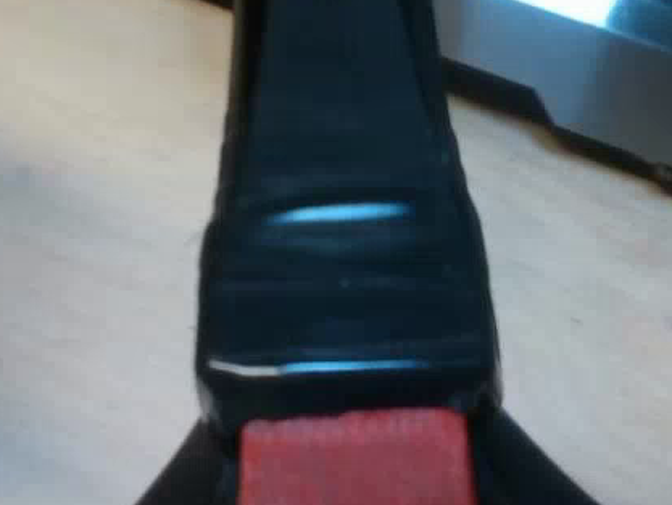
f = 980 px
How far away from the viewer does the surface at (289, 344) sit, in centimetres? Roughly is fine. 8 centimetres
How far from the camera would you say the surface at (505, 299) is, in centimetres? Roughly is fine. 28 centimetres
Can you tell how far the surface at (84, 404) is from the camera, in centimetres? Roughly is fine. 26 centimetres
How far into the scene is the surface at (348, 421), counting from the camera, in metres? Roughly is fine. 0.08 metres
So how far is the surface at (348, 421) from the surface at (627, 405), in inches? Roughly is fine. 8 inches
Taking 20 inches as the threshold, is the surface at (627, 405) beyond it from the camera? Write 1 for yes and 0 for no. 0
